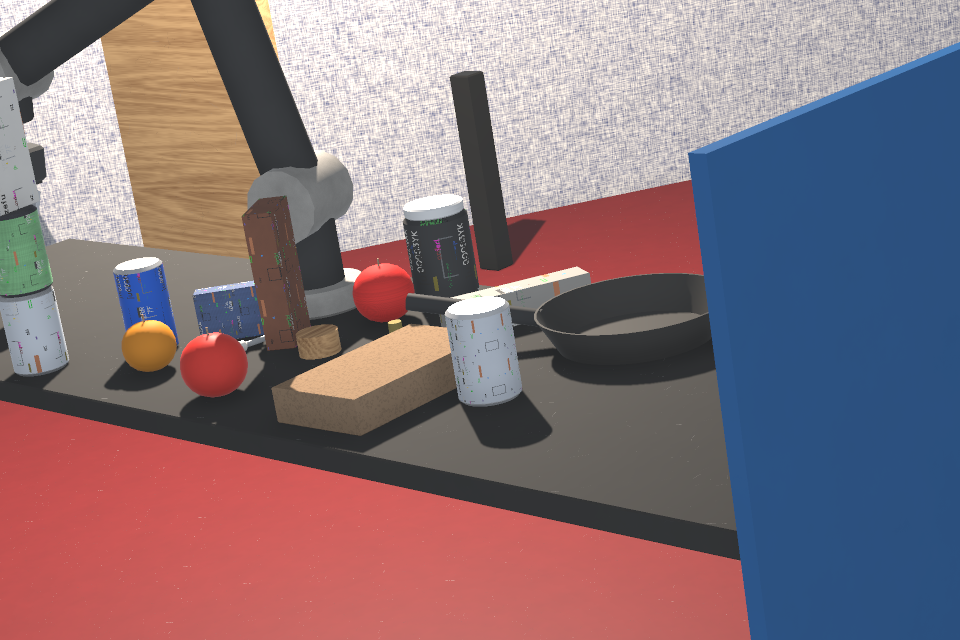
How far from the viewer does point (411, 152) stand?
19.231 ft

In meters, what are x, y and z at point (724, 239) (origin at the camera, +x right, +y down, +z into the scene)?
(0.213, -0.070, 1.817)

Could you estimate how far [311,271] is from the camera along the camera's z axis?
2.83 m

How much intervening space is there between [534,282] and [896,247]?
2.408ft

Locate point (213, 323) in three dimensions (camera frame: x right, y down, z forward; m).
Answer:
(-0.356, 0.005, 2.784)

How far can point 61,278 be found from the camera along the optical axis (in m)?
3.28

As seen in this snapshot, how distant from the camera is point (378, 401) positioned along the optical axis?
2.35 meters

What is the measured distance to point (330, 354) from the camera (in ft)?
8.69

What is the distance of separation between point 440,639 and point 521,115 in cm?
279.5

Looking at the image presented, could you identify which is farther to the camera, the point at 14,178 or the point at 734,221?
the point at 14,178

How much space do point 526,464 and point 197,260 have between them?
1215 millimetres

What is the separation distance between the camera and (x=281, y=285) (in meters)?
2.68

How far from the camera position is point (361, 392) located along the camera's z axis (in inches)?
92.26

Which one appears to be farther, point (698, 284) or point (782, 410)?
point (698, 284)

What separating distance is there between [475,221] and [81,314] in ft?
8.09

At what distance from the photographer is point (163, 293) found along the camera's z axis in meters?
2.76

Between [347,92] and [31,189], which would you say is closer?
[31,189]

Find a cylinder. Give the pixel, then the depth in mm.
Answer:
[318,341], 2640 mm

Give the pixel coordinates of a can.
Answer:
(23, 254)
